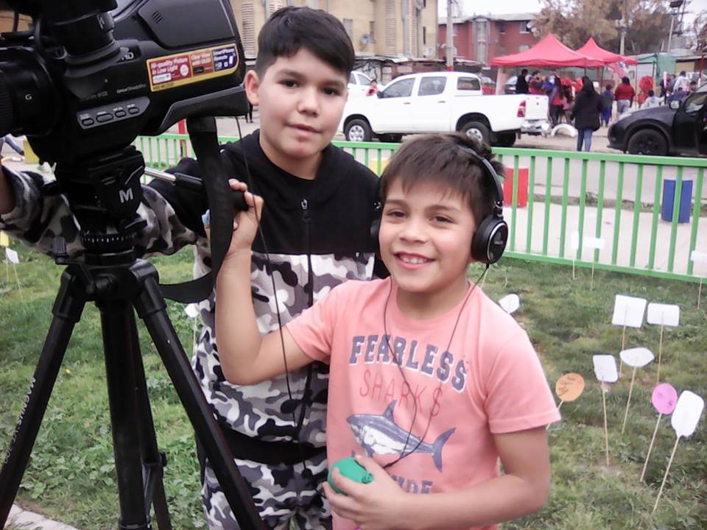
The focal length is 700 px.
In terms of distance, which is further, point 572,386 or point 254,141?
point 572,386

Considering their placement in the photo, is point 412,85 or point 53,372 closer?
point 53,372

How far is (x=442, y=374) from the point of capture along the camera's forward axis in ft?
3.94

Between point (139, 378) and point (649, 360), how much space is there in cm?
207

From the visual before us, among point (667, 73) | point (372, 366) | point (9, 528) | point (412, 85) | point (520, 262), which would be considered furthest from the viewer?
point (667, 73)

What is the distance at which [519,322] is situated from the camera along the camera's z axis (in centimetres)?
446

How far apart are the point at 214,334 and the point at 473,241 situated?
583 mm

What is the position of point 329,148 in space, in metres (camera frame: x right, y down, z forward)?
(-0.05, -0.25, 1.48)

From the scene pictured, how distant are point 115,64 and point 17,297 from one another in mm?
4709

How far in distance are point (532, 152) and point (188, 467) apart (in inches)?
171

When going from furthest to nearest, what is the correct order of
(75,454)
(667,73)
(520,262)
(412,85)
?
(667,73) > (412,85) > (520,262) > (75,454)

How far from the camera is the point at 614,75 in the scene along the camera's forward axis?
34.0m

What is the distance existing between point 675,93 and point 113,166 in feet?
89.5

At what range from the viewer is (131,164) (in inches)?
43.5

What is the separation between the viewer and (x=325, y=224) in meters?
1.44

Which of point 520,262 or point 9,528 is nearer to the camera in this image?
point 9,528

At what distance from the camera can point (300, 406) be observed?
4.80 ft

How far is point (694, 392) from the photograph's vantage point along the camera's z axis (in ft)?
11.5

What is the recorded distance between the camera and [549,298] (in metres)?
4.96

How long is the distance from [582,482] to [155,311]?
2.18 m

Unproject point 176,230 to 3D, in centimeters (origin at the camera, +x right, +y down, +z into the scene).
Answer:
(-35, -7, 140)

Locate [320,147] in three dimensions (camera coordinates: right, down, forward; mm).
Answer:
(-65, -233, 1388)

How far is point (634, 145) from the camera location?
1168cm
